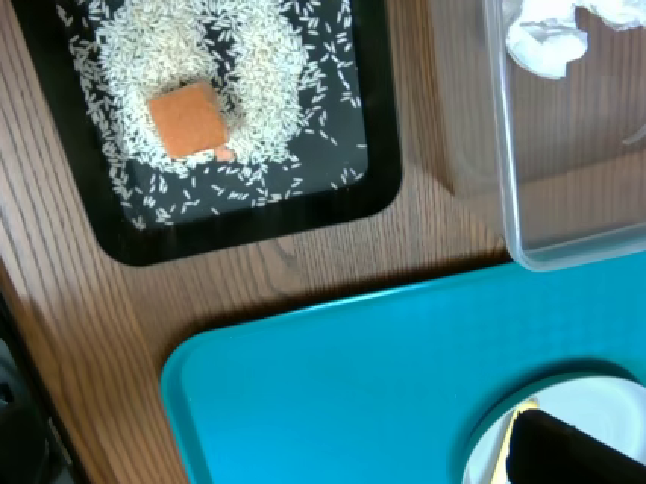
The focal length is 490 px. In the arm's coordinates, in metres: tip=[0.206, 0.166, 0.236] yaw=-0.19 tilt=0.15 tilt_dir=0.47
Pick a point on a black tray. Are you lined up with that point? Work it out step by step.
Black tray: pixel (156, 245)
Spot straight below the gripper: (233, 172)
Gap right in the picture ≈ -0.051 m
Gap up in the picture ≈ -0.046 m
Picture right, in the arm's axes = (cos(yaw), sin(yaw)) = (cos(-0.19), sin(-0.19)) = (0.982, -0.189)
Picture up, in the arm's axes = (-sin(yaw), cos(yaw)) = (0.189, 0.982)
Move = gap right · picture right + gap up · picture up = -0.051 · (0.982, -0.189) + (-0.046) · (0.189, 0.982) = (-0.059, -0.036) m
Goal = tip + move = (0.206, 0.166) + (-0.059, -0.036) = (0.147, 0.130) m
Distance to move = √((-0.059)² + (-0.036)²) = 0.069 m
Lined up (within 0.02 m)? 0.069 ≥ 0.02, so no
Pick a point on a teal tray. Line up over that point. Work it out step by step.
Teal tray: pixel (331, 396)
Spot straight below the gripper: (233, 172)
Gap right in the picture ≈ 0.075 m
Gap up in the picture ≈ -0.181 m
Picture right, in the arm's axes = (cos(yaw), sin(yaw)) = (cos(-0.19), sin(-0.19)) = (0.982, -0.189)
Picture up, in the arm's axes = (-sin(yaw), cos(yaw)) = (0.189, 0.982)
Move = gap right · picture right + gap up · picture up = 0.075 · (0.982, -0.189) + (-0.181) · (0.189, 0.982) = (0.039, -0.192) m
Goal = tip + move = (0.206, 0.166) + (0.039, -0.192) = (0.245, -0.026) m
Distance to move = √(0.039² + (-0.192)²) = 0.196 m
Lined up already (within 0.02 m)? 0.196 ≥ 0.02, so no
